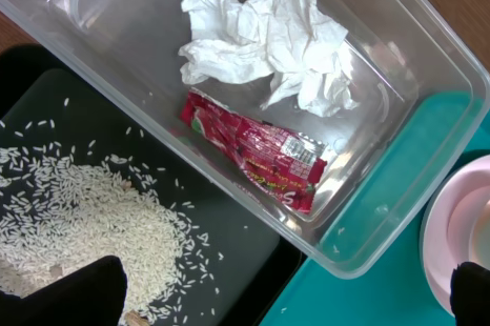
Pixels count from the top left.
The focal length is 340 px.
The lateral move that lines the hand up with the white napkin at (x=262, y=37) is 2 centimeters left.
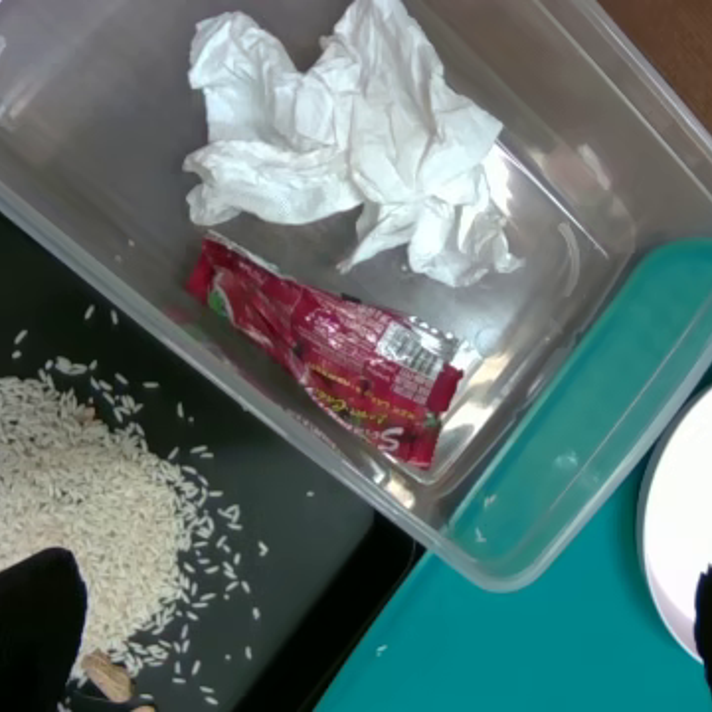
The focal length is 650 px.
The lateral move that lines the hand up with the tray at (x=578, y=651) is 10 centimeters right.
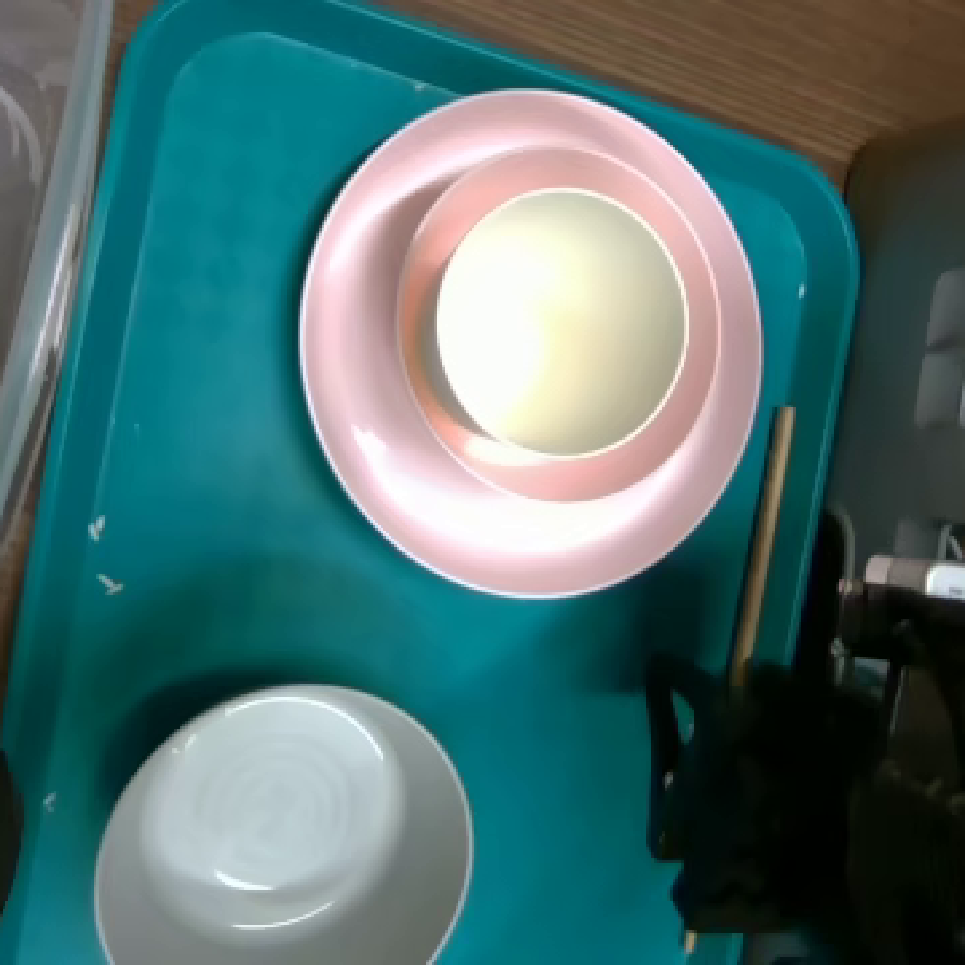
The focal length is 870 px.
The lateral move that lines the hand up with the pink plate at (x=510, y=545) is 3 centimeters right.
